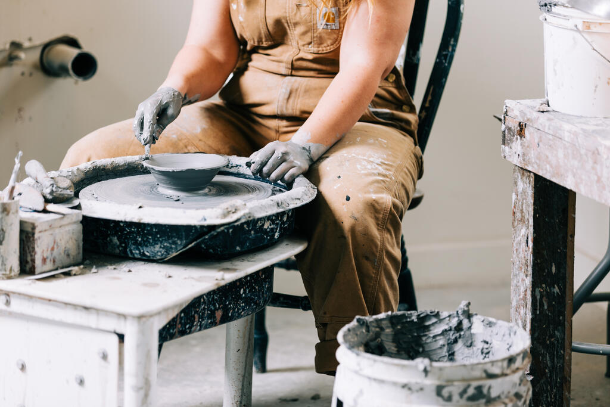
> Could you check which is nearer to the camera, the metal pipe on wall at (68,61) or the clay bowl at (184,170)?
The clay bowl.
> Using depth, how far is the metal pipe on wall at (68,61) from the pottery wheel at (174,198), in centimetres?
Around 71.9 cm.
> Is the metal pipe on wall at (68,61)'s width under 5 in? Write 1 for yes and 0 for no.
1
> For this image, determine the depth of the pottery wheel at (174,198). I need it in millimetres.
Around 1624 mm.
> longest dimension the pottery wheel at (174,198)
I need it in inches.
Around 12.1 in.
